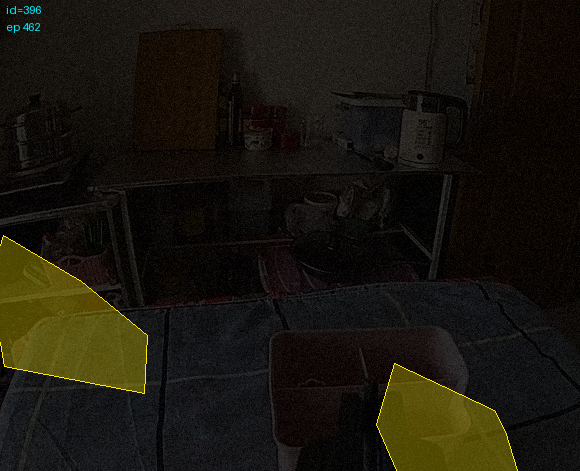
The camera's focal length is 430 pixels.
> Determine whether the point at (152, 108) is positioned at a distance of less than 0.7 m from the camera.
Nope
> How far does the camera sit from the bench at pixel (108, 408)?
0.43 m
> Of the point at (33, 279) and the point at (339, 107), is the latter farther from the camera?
Yep
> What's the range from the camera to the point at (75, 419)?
0.40 m
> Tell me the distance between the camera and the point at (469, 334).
0.54 m
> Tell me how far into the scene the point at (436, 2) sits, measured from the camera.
1.48 m
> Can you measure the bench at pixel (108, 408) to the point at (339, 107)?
1.28 m
